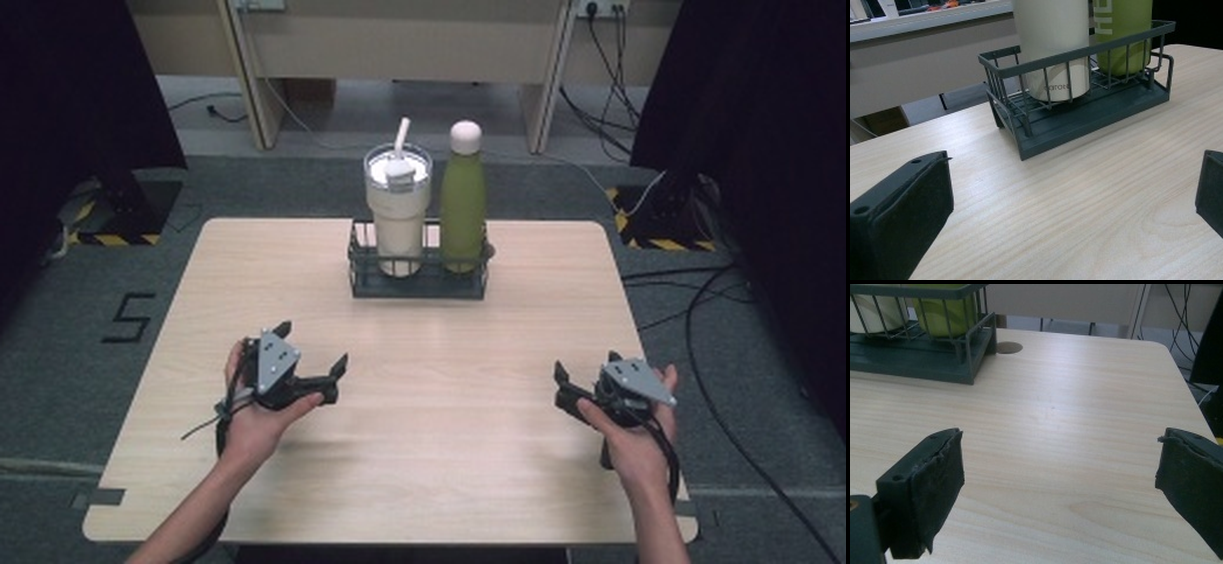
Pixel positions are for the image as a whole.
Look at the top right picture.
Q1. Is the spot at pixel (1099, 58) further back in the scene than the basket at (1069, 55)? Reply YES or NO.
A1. YES

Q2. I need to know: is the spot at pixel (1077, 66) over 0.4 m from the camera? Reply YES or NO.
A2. NO

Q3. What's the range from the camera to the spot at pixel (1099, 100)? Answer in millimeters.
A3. 336 mm

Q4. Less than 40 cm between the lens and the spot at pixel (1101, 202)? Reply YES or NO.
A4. YES

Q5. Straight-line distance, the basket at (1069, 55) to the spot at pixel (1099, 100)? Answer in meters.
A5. 0.101 m

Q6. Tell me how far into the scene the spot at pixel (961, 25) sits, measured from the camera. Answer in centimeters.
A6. 138.6 cm

